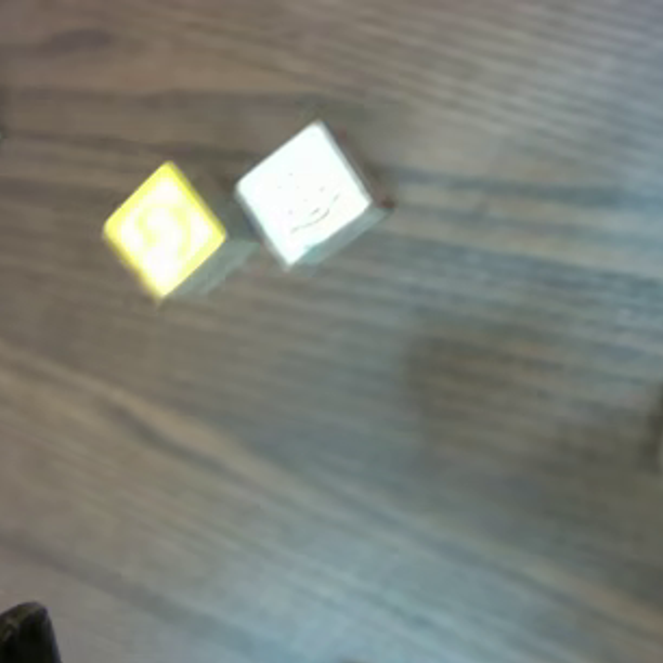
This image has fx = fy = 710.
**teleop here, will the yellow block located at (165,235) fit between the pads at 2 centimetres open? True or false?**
false

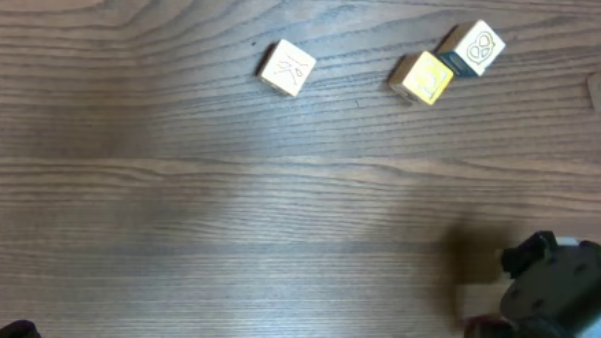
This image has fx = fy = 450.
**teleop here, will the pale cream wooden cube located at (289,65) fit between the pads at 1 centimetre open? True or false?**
false

